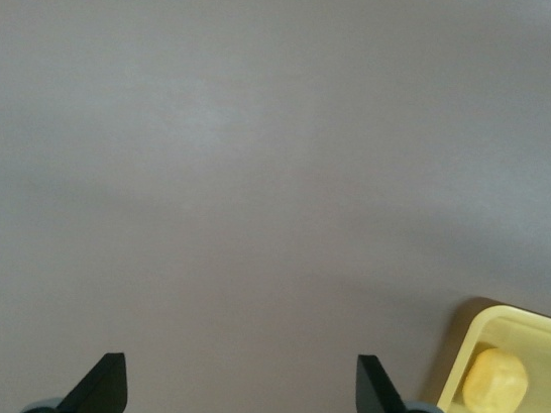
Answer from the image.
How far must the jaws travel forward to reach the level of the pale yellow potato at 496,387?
roughly 289 millimetres

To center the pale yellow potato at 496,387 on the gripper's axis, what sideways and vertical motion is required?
right 285 millimetres, then down 149 millimetres

